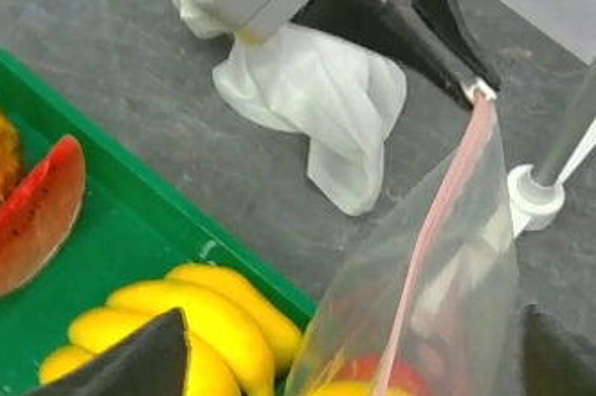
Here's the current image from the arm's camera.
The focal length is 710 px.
fingertips to the bag near (x=483, y=258) along approach axis	0.102 meters
sideways offset of the bag near (x=483, y=258) from fingertips	0.053 meters to the right
